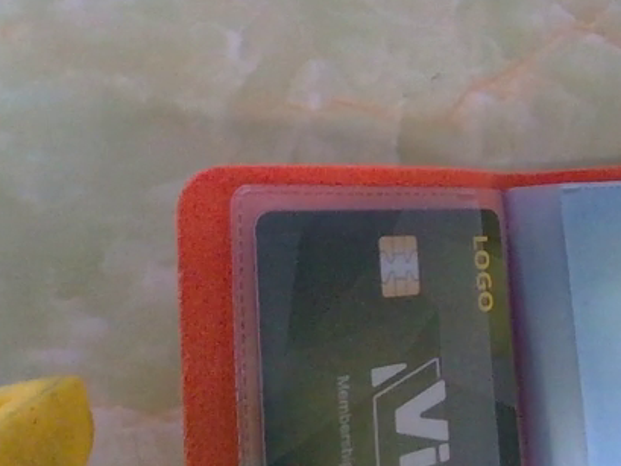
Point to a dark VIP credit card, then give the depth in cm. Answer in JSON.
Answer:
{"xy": [378, 384], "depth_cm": 10.8}

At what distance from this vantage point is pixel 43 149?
135mm

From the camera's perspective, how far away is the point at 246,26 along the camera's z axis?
0.138 m

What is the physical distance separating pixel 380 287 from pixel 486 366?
2.9 cm

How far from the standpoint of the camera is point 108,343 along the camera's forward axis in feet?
0.436

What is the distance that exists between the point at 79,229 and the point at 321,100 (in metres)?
0.060

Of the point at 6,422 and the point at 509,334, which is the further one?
the point at 509,334

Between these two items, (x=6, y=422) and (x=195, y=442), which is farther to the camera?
(x=195, y=442)

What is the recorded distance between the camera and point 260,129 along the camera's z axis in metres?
0.137

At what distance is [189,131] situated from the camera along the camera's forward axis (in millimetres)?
136

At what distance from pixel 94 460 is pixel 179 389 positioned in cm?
2.1

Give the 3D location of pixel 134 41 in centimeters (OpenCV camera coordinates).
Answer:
(-4.0, -4.3, 13.7)

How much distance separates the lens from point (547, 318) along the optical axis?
12.4 centimetres

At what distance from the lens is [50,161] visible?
135 mm

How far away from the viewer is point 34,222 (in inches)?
5.28

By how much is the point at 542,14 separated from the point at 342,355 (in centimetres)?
9.9

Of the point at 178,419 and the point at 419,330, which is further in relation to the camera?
the point at 178,419

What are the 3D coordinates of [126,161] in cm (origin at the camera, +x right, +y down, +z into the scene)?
(-4.0, -1.6, 13.5)
